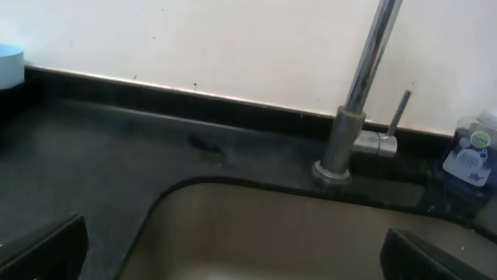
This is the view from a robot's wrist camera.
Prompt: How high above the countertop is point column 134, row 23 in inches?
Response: 5 inches.

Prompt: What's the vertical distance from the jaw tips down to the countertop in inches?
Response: 7 inches.

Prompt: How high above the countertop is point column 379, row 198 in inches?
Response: 0 inches.

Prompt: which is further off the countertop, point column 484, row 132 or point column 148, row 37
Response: Point column 148, row 37.

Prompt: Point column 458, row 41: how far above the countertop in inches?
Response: 7 inches.

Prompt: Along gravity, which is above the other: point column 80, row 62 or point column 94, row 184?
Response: Point column 80, row 62.

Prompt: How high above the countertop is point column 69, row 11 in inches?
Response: 6 inches.

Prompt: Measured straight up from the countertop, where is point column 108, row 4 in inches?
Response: 6 inches.

